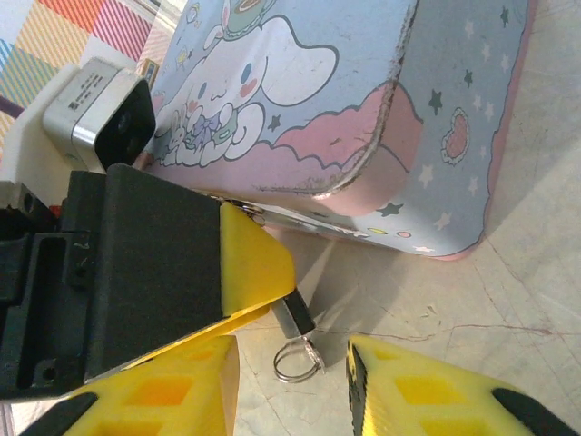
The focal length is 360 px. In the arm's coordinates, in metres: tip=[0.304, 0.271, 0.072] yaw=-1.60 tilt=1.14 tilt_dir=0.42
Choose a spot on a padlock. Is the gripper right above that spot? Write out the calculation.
Padlock: pixel (295, 316)
Spot straight below the gripper: (403, 370)
Gap right in the picture ≈ -0.033 m
Gap up in the picture ≈ 0.022 m
Picture right, in the arm's axes = (cos(yaw), sin(yaw)) = (cos(-1.60), sin(-1.60)) = (-0.029, -1.000)
Picture up, in the arm's axes = (-sin(yaw), cos(yaw)) = (1.000, -0.029)
Move = gap right · picture right + gap up · picture up = -0.033 · (-0.029, -1.000) + 0.022 · (1.000, -0.029) = (0.023, 0.032) m
New position = tip + move = (0.304, 0.271) + (0.023, 0.032) = (0.327, 0.303) m
Distance to move = √(0.023² + 0.032²) = 0.039 m
Lined up (within 0.02 m)? 0.039 ≥ 0.02, so no
